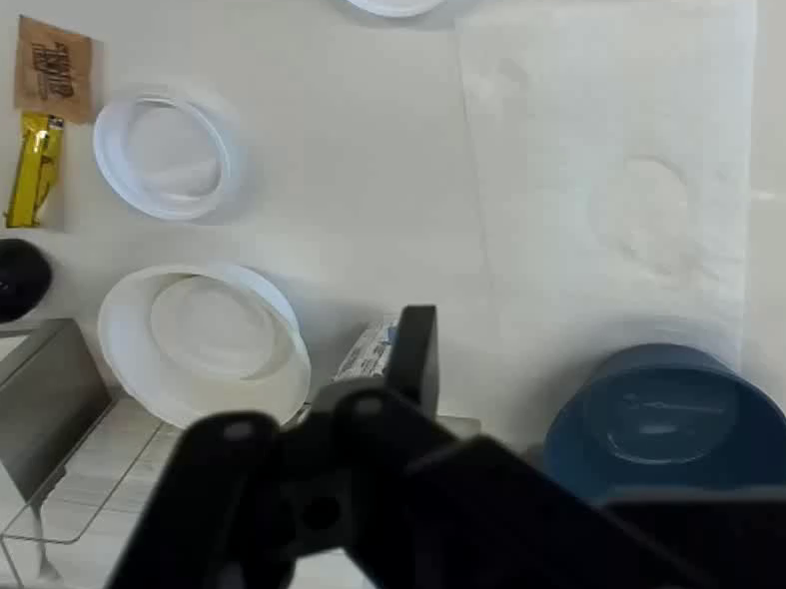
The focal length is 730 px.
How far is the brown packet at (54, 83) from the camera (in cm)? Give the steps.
True span ≈ 6.1 cm
Endpoints: (52, 115), (59, 29)
Span in the image = √((59 − 52)² + (115 − 29)²) = 86 px
Depth = focal length × true span ÷ span in the image = 730 × 6.1 ÷ 86 = 51.8 cm
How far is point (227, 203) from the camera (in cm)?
53.5
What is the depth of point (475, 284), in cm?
54.6
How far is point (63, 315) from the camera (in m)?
0.608
